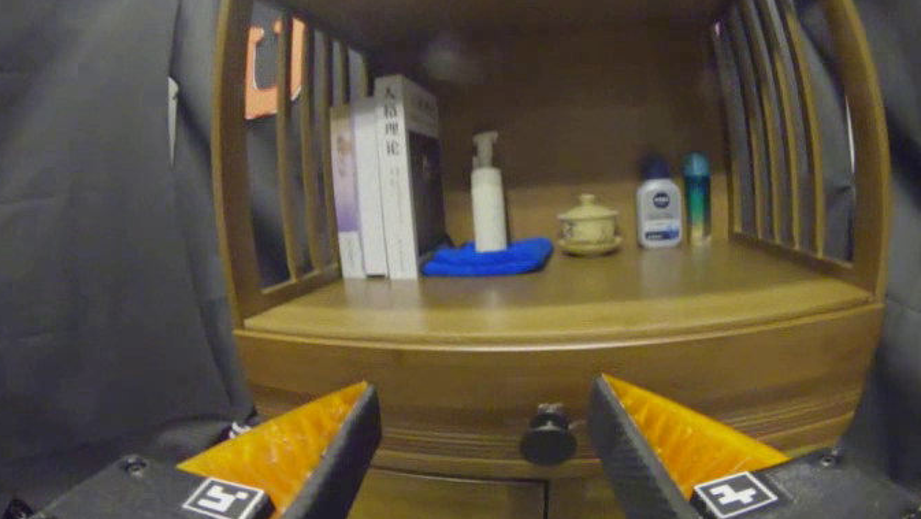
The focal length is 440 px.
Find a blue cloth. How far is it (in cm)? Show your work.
Pixel: (456, 262)
Edge pixels: (425, 266), (550, 253)
Apparent size = √((550 - 425)² + (266 - 253)²) = 126 px
Physical size ≈ 14.8 cm
Depth = focal length × physical size / apparent size = 440 × 14.8 / 126 = 51.7 cm
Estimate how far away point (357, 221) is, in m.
0.52
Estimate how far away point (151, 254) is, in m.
0.89
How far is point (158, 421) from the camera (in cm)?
81.7
